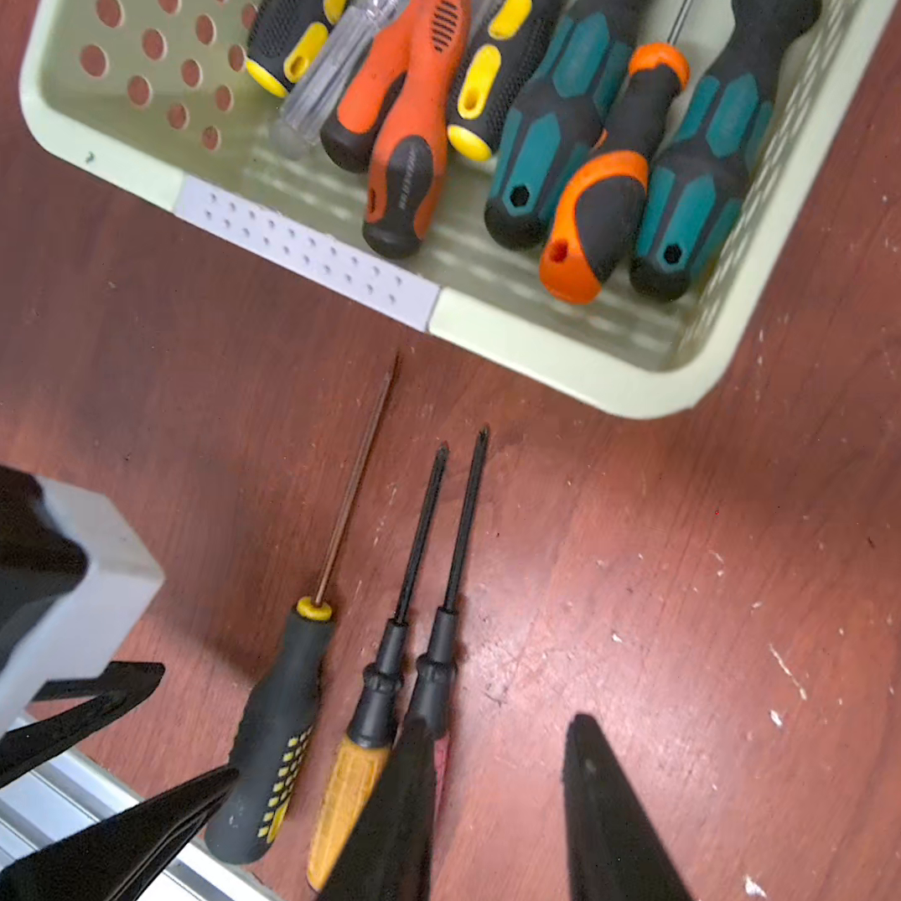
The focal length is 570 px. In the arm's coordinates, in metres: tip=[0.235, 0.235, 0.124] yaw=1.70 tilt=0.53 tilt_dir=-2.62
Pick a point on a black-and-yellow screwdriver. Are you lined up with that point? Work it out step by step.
Black-and-yellow screwdriver: at (282, 706)
Spot straight below the gripper: (583, 589)
Error right in the image ≈ -0.110 m
Error up in the image ≈ -0.043 m
Image right, in the arm's axes = (cos(yaw), sin(yaw)) = (cos(1.70), sin(1.70)) = (-0.129, 0.992)
Image up, in the arm's axes = (-sin(yaw), cos(yaw)) = (-0.992, -0.129)
Move = error right · image right + error up · image up = -0.110 · (-0.129, 0.992) + (-0.043) · (-0.992, -0.129) = (0.057, -0.104) m
Goal = tip + move = (0.235, 0.235) + (0.057, -0.104) = (0.292, 0.131) m
Distance to move = √(0.057² + (-0.104)²) = 0.119 m
Lined up (within 0.02 m)? 0.119 ≥ 0.02, so no
